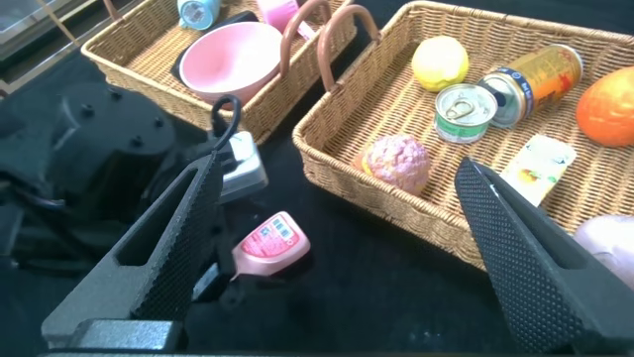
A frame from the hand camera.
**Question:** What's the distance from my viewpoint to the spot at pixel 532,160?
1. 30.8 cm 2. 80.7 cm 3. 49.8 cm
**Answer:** 1.

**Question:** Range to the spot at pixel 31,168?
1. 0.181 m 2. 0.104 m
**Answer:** 1.

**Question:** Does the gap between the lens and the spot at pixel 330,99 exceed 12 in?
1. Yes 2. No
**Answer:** 1.

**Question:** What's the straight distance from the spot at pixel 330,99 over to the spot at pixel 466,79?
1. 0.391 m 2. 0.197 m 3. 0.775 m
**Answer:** 2.

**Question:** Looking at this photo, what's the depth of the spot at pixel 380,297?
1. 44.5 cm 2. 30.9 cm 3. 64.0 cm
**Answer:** 2.

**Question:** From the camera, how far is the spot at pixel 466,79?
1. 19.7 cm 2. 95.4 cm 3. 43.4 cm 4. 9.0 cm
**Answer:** 3.

